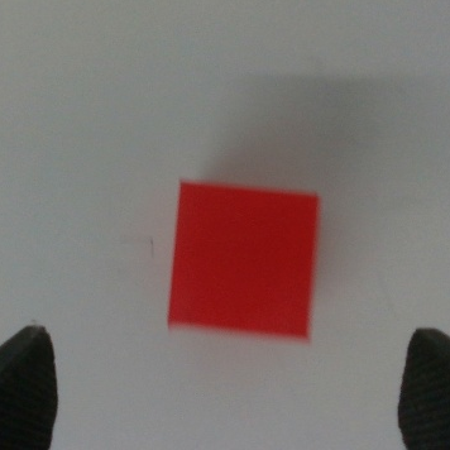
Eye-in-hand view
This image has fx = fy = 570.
required jaw opening for the red cube	5 centimeters
camera-to-red cube distance	20 centimeters
